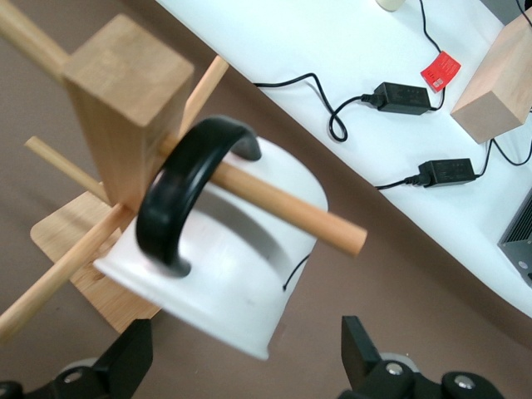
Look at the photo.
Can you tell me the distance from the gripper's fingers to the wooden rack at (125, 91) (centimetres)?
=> 12.4
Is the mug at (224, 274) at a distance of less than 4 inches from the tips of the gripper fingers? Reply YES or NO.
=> YES.
